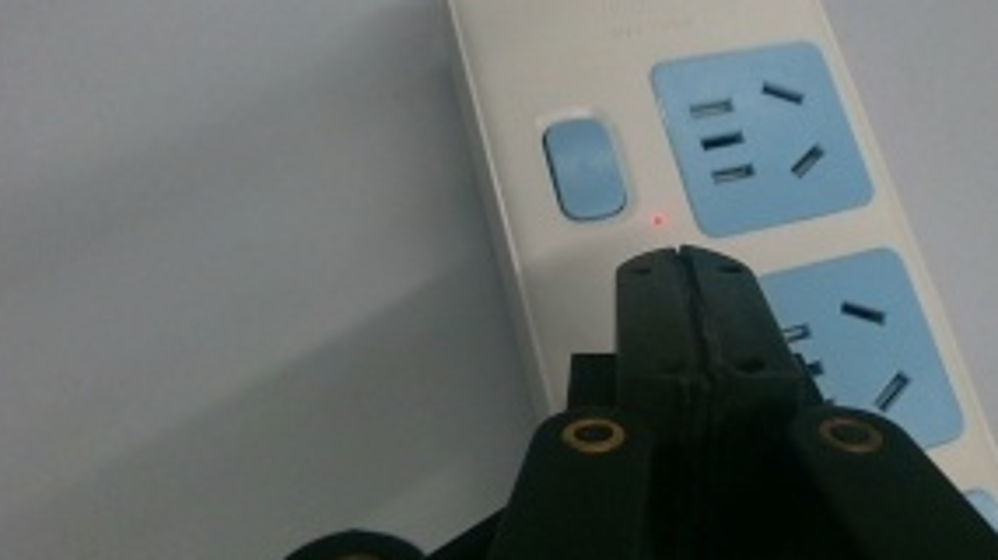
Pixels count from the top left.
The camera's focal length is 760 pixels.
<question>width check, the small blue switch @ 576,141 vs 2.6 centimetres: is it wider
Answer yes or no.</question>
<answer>No</answer>
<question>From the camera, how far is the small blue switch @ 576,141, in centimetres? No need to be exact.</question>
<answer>The depth is 13 centimetres.</answer>
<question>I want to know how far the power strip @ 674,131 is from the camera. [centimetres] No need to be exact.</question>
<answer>Roughly 13 centimetres.</answer>
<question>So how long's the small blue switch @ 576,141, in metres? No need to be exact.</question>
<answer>0.02 metres end to end.</answer>
